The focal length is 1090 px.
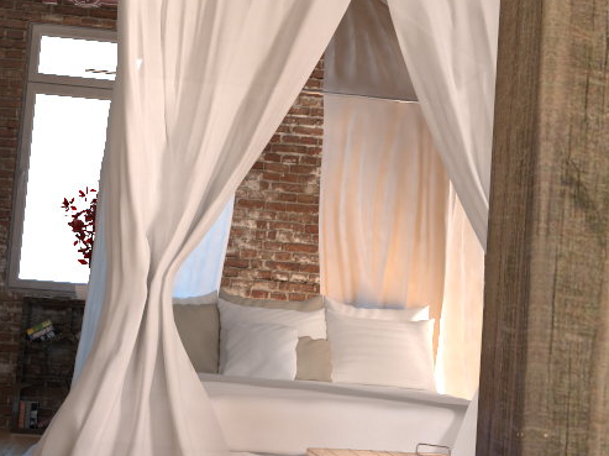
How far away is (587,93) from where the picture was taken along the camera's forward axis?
2170 millimetres

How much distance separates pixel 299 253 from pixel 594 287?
5229mm

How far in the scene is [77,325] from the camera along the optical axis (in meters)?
7.06

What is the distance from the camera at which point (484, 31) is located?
12.9 ft

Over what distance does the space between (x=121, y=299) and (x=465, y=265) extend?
2.38m

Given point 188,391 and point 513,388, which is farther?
point 188,391

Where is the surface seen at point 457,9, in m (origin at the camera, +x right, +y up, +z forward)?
(0.55, 0.79, 3.95)

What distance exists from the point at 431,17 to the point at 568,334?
200cm

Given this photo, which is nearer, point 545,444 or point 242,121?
point 545,444

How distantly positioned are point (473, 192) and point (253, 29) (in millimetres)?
971

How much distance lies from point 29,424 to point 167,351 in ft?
11.0

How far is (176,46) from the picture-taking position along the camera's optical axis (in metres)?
3.81

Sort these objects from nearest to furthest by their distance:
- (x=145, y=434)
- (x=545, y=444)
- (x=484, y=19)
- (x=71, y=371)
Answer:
1. (x=545, y=444)
2. (x=145, y=434)
3. (x=484, y=19)
4. (x=71, y=371)

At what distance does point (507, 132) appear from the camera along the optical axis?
2.33 metres

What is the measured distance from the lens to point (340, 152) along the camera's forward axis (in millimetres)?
6123

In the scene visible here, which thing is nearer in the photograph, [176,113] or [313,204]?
[176,113]

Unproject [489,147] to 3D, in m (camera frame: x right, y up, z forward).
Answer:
(0.66, 0.29, 3.93)

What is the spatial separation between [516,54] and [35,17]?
17.9 feet

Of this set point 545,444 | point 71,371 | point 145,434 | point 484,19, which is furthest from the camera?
point 71,371

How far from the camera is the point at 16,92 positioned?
7130 mm

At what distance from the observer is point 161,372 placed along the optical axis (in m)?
3.75

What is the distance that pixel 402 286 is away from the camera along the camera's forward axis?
6112 mm

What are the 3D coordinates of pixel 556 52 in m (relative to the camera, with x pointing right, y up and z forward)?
(0.50, 0.35, 2.17)
